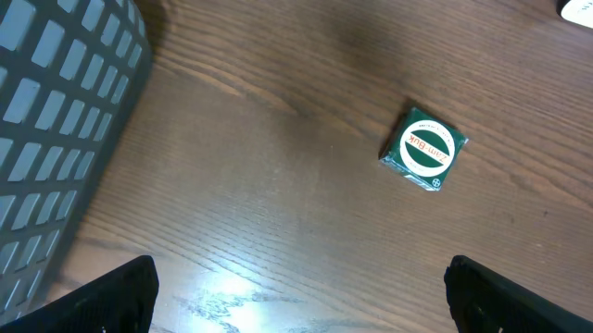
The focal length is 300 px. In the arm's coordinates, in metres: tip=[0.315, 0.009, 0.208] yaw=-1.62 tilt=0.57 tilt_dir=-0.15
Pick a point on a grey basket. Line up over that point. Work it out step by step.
Grey basket: pixel (75, 49)
Spot straight below the gripper: (284, 222)
Error right in the image: about -0.139 m
Error up in the image: about 0.118 m
Image right, in the arm's axes = (cos(yaw), sin(yaw)) = (cos(-1.62), sin(-1.62)) = (-0.049, -0.999)
Image up, in the arm's axes = (-sin(yaw), cos(yaw)) = (0.999, -0.049)
Move = error right * image right + error up * image up = -0.139 * (-0.049, -0.999) + 0.118 * (0.999, -0.049) = (0.125, 0.133) m
Target = tip + move = (0.315, 0.009) + (0.125, 0.133) = (0.440, 0.142) m
Distance to move = sqrt(0.125^2 + 0.133^2) = 0.183 m
Lined up before moving (within 0.02 m)? 0.183 >= 0.02, so no
